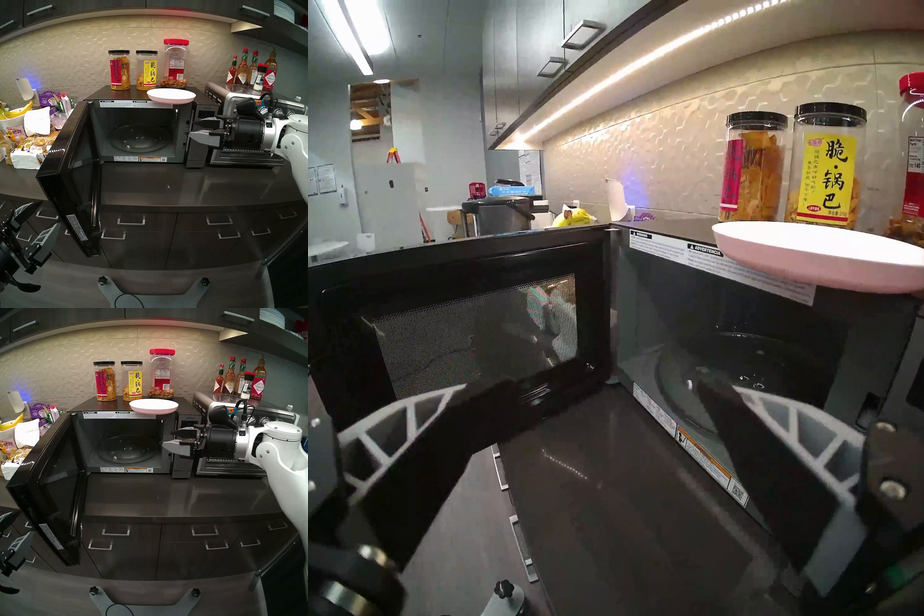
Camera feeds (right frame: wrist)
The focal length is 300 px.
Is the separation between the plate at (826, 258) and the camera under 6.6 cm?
no
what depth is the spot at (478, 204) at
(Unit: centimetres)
I'd say 116.7 cm.
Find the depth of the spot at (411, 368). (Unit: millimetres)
Estimated at 334 mm.
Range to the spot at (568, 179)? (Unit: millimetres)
Close to 1547 mm.
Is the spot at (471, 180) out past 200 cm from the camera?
yes
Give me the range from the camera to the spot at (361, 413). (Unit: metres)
I'd estimate 0.293 m.
